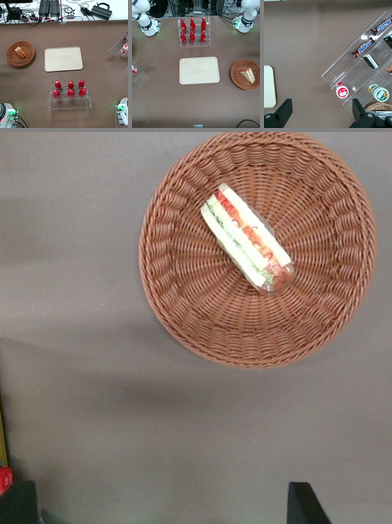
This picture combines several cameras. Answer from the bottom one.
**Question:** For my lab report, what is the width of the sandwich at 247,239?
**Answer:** Roughly 0.051 m.

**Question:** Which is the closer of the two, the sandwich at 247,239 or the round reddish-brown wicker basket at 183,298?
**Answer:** The sandwich.

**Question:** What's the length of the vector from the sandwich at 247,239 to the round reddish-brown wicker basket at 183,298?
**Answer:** Roughly 0.144 m.

